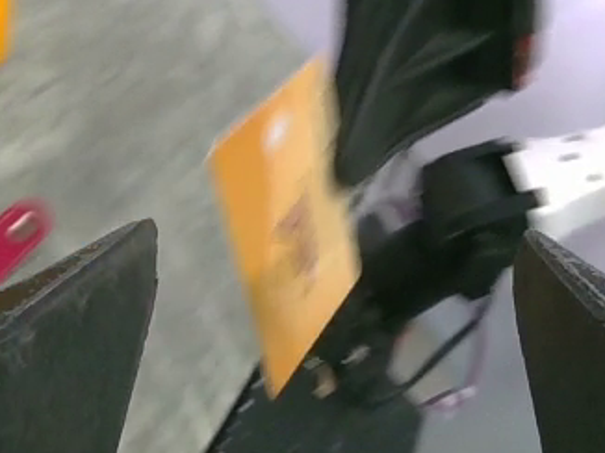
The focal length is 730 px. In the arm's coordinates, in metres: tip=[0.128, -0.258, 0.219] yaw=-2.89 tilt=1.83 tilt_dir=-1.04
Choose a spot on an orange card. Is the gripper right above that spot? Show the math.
Orange card: at (290, 218)
Spot straight below the gripper: below the image
Error right in the image ≈ 0.007 m
Error up in the image ≈ 0.045 m
Image right, in the arm's axes = (cos(yaw), sin(yaw)) = (cos(-2.89), sin(-2.89)) = (-0.969, -0.249)
Image up, in the arm's axes = (-sin(yaw), cos(yaw)) = (0.249, -0.969)
Move = error right × image right + error up × image up = 0.007 × (-0.969, -0.249) + 0.045 × (0.249, -0.969) = (0.004, -0.045) m
Target = tip + move = (0.128, -0.258) + (0.004, -0.045) = (0.132, -0.303) m
Length of the move = √(0.004² + (-0.045)²) = 0.045 m
Lined up (within 0.02 m)? 0.045 ≥ 0.02, so no
